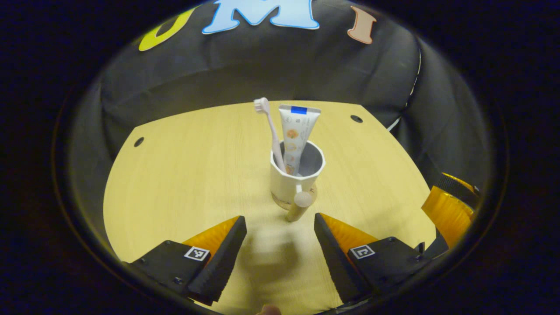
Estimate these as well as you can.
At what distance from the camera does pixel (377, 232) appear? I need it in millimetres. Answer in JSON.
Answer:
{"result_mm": 233}
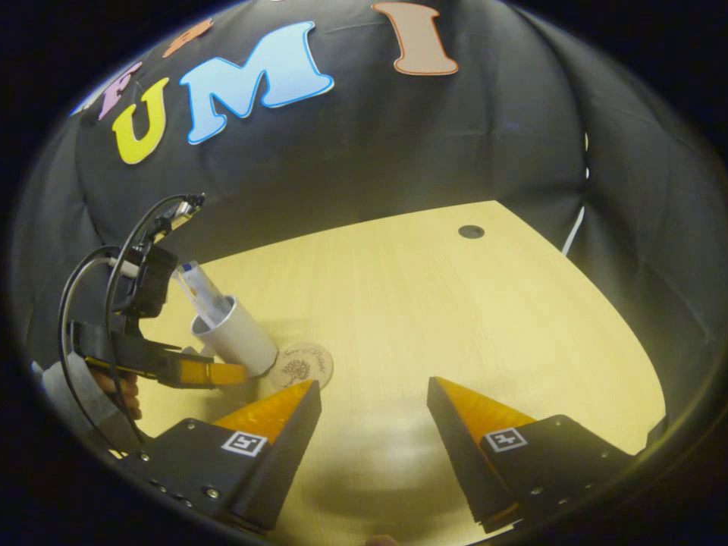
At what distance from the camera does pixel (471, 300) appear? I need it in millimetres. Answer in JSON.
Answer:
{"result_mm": 336}
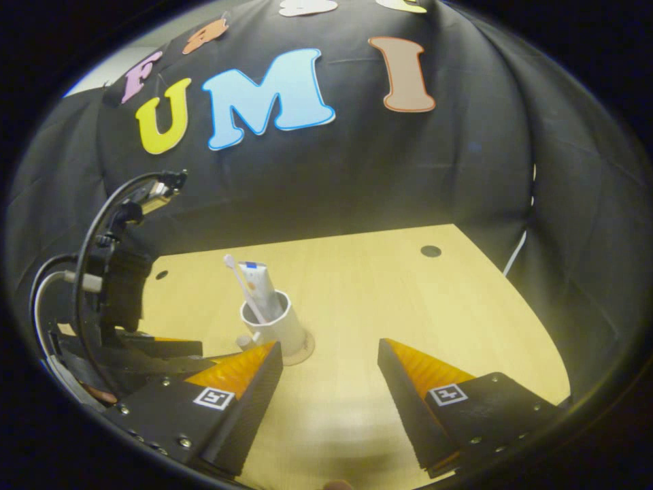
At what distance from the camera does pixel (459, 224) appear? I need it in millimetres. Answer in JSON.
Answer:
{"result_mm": 599}
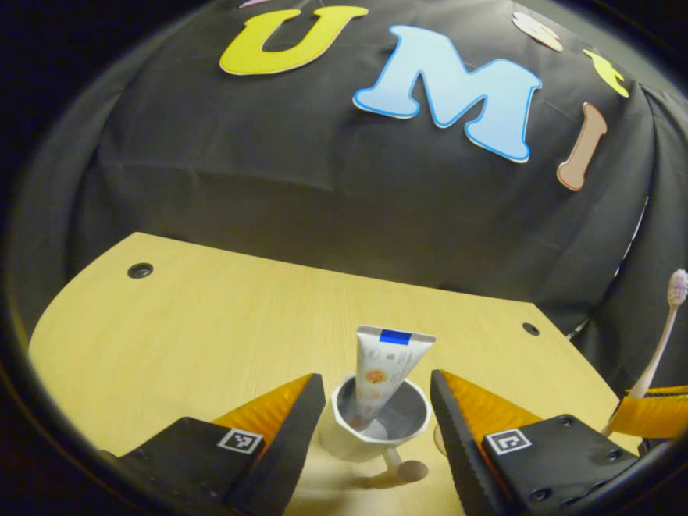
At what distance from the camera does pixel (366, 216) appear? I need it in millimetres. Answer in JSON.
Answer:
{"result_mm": 477}
